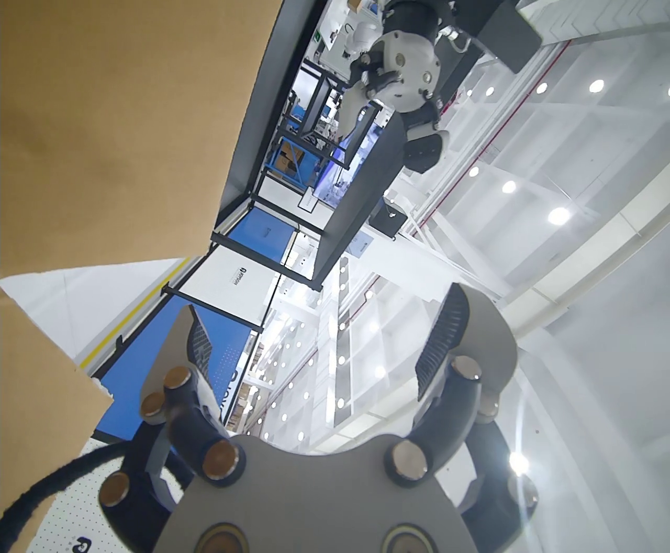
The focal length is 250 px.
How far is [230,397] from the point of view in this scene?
2180mm

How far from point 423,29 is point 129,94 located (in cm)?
27.9

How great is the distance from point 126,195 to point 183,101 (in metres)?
0.06

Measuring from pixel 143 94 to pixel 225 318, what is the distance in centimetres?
282.2

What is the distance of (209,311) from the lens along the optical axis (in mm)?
2660

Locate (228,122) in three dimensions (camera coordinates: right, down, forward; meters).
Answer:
(-0.047, -0.078, 0.123)

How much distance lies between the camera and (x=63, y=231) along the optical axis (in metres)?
0.12

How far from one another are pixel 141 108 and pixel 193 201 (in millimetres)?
54

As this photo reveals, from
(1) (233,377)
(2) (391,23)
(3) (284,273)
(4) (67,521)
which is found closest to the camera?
(2) (391,23)

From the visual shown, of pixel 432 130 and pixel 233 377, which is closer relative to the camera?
pixel 432 130

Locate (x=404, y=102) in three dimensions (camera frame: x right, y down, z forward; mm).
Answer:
(91, -195, 265)

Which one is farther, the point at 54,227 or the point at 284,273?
the point at 284,273

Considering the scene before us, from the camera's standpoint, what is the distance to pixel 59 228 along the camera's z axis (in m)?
0.12

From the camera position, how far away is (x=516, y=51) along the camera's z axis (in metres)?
0.17

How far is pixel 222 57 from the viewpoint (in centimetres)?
9.9

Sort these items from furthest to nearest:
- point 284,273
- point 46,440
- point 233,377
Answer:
point 233,377 → point 284,273 → point 46,440

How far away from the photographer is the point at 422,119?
0.914ft

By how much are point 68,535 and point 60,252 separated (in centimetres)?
214.3

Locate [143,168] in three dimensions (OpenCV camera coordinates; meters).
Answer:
(-0.087, -0.054, 0.119)

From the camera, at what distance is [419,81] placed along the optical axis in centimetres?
24.2

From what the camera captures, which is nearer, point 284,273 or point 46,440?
point 46,440

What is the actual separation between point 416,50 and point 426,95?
4.2 centimetres

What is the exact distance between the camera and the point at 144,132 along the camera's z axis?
107mm
